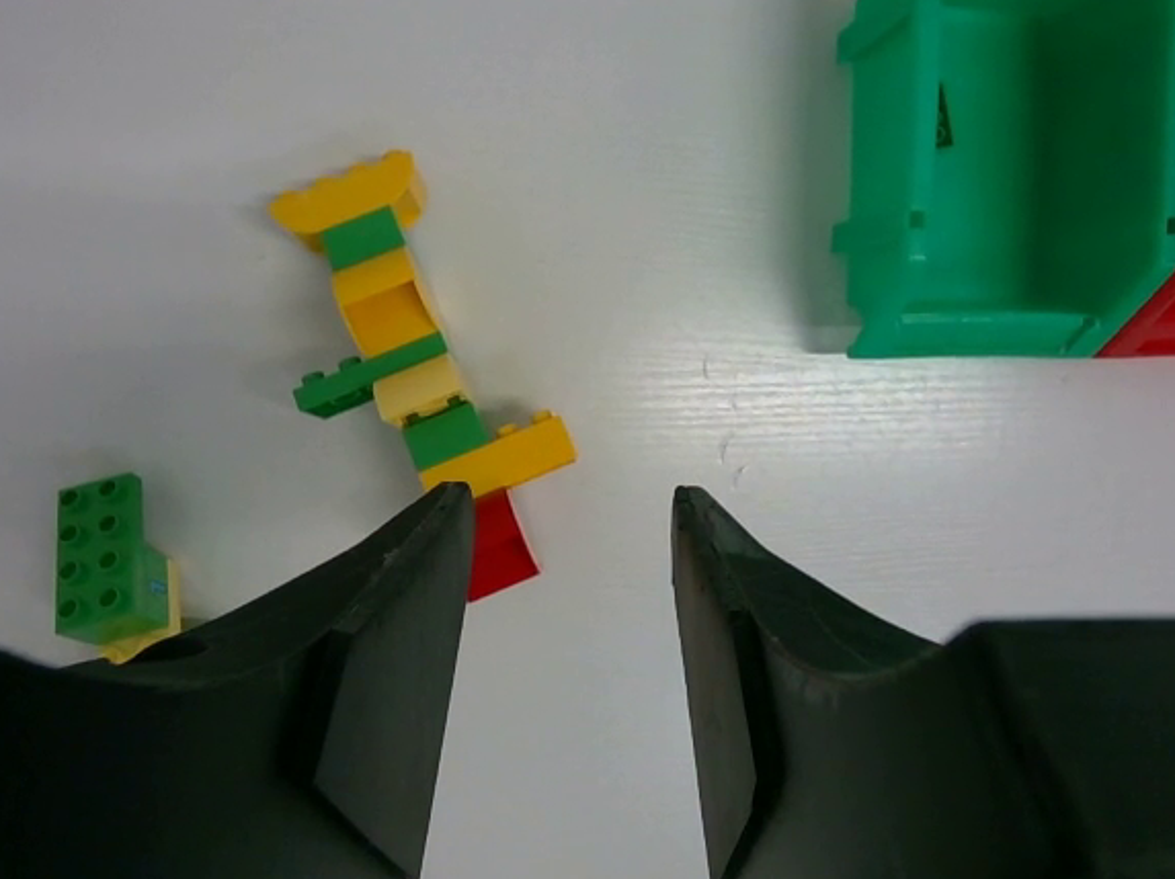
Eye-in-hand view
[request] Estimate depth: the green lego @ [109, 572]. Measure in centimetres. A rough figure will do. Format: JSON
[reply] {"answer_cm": 32}
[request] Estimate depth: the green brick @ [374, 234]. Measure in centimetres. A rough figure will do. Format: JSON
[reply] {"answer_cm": 32}
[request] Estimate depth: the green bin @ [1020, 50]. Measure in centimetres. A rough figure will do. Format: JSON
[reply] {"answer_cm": 39}
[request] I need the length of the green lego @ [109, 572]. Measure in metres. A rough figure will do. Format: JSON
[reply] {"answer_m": 0.07}
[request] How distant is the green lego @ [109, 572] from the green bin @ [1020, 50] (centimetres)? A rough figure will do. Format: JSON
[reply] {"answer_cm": 48}
